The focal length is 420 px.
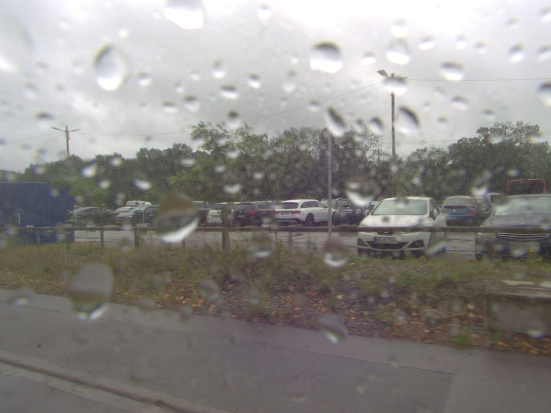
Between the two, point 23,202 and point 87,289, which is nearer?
point 87,289

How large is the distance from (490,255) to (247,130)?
5605mm

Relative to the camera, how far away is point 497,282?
15.8 ft

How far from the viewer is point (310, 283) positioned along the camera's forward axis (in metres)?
6.36

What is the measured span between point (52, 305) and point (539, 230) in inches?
308

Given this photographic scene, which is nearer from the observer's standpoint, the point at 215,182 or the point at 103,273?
the point at 103,273

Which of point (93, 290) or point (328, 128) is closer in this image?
point (93, 290)

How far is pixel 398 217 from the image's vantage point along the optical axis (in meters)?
9.15

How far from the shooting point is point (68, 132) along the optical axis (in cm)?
3971

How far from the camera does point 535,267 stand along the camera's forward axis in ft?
18.5

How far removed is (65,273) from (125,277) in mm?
1668

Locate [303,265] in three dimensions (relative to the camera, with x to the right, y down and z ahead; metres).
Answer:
(0.47, 0.94, 6.93)

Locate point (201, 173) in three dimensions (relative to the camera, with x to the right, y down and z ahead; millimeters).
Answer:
(-1509, -648, 8835)

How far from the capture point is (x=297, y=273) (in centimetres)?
670

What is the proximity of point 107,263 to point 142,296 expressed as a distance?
200cm

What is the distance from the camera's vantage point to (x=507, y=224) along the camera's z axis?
7.31m

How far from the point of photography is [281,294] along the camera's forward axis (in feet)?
20.7

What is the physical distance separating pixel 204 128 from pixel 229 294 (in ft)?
14.5

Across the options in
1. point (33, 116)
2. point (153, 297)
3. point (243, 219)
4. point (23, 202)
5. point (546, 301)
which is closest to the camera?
point (546, 301)

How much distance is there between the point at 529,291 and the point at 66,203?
675 inches

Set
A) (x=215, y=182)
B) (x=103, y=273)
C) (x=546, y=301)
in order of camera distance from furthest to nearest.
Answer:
(x=215, y=182) > (x=103, y=273) > (x=546, y=301)

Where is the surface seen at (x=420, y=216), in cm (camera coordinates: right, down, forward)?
(323, 22, 923)

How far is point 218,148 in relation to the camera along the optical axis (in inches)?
390
